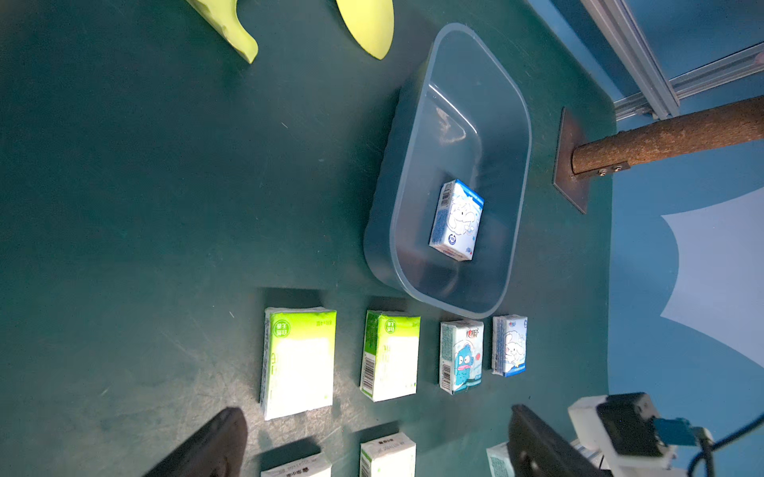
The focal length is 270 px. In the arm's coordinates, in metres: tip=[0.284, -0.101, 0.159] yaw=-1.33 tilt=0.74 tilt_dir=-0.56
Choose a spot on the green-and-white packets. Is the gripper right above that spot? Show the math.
Green-and-white packets: pixel (297, 363)
Going straight down, the gripper lands at: (287, 331)
Offset right in the image ≈ 0.007 m
Offset up in the image ≈ -0.022 m
Image right, in the arm's axes = (cos(yaw), sin(yaw)) = (cos(-1.33), sin(-1.33)) = (0.238, -0.971)
Image up, in the arm's axes = (-sin(yaw), cos(yaw)) = (0.971, 0.238)
Move = offset right * image right + offset up * image up = 0.007 * (0.238, -0.971) + (-0.022) * (0.971, 0.238) = (-0.020, -0.012) m
Target = tip + move = (0.284, -0.101) + (-0.020, -0.012) = (0.264, -0.113) m
Distance to move = sqrt((-0.020)^2 + (-0.012)^2) = 0.023 m
Lined up (within 0.02 m)? 0.023 >= 0.02, so no
